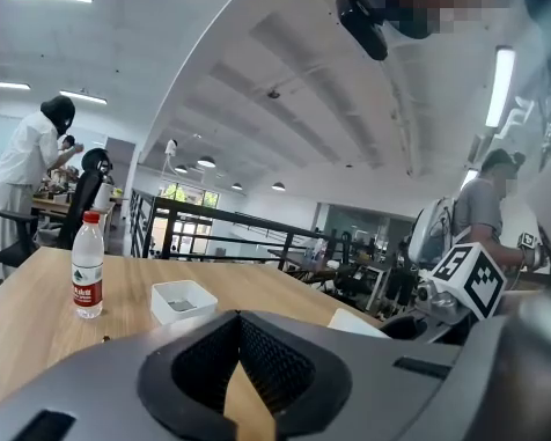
Question: distance from camera to the white holder at (183, 301)? Give it in cm.
Answer: 41 centimeters

Question: So how far is the surface at (235, 302) from the white holder at (183, 301)? Give it in cm.
Answer: 17 centimeters

Question: The surface at (235, 302) — depth? Give it in cm.
Answer: 52 centimeters

